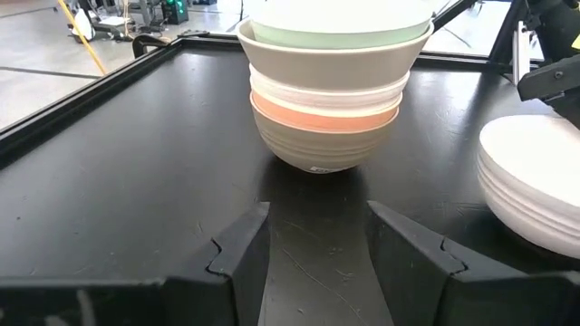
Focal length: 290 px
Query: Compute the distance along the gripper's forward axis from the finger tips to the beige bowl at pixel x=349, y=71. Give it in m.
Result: Around 0.126 m.
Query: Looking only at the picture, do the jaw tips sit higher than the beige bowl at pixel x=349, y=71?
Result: No.
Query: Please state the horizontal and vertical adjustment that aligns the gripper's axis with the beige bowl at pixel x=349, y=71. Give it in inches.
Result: 1.2 in right, then 1.9 in up.
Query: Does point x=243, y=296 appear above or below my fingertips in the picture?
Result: Below.
